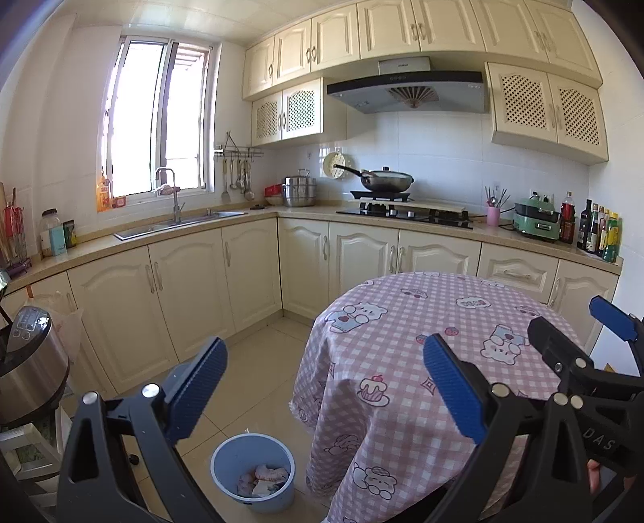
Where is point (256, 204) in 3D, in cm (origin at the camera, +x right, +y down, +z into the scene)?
(-60.1, -57.1, 209.0)

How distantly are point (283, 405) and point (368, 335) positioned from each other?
34.39 inches

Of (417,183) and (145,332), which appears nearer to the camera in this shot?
(145,332)

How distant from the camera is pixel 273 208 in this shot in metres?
1.762

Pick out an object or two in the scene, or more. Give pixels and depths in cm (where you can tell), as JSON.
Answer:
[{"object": "wok", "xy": [386, 181], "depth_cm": 134.6}, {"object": "round table", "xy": [402, 345], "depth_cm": 37.7}, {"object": "blue bin", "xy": [253, 474], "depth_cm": 64.4}, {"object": "steel rice cooker", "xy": [28, 362]}, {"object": "sink", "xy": [171, 225]}]

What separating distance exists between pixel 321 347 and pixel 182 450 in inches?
35.60

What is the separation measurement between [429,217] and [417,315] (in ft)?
3.305

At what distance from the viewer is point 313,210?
1.595 metres

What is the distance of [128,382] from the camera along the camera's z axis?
865 mm

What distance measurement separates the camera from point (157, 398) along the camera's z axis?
0.207ft

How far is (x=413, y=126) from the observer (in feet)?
4.742

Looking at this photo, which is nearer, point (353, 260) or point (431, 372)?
point (431, 372)

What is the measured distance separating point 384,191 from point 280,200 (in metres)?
0.963

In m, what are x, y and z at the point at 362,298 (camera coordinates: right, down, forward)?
(0.085, 0.068, 0.550)

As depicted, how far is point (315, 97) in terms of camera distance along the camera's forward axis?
1.463 meters

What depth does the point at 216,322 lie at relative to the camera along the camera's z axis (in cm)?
133.5

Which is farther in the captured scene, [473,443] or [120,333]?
[120,333]

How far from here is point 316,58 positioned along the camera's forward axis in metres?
1.233
